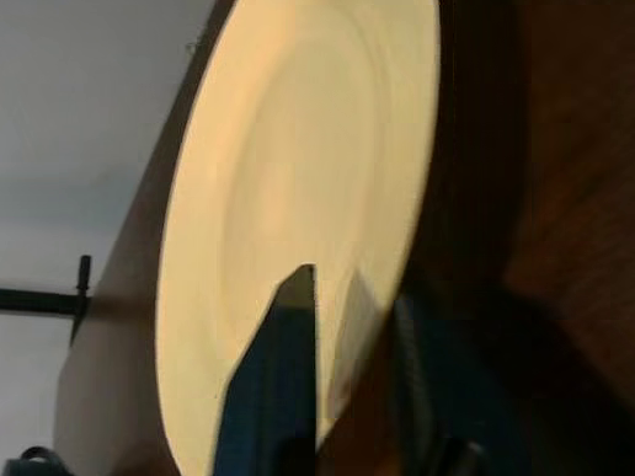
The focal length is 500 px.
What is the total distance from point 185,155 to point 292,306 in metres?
0.174

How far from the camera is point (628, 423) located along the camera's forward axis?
86 millimetres

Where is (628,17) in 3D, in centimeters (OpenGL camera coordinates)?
(5.9, 4.2, -9.5)

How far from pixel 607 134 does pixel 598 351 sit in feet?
0.132

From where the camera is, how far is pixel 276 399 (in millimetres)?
71

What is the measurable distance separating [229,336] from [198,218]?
0.066 m

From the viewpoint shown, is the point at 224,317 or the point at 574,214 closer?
the point at 574,214

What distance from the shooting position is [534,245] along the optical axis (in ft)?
0.343

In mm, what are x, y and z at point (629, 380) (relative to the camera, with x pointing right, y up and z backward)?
(52, -24, -87)

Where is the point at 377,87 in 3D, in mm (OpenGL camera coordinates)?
(15, 38, -124)

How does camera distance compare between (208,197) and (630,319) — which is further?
(208,197)

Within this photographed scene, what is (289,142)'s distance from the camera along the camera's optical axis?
8.55 inches

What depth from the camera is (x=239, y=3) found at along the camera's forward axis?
211mm

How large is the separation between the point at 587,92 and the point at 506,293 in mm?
44

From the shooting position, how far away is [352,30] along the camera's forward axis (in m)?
0.156

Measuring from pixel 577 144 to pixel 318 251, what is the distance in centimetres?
8.1

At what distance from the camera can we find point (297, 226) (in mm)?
189

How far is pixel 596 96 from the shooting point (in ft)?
0.323

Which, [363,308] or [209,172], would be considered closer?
[363,308]

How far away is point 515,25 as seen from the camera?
0.383ft

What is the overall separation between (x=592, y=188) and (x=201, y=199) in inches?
6.87
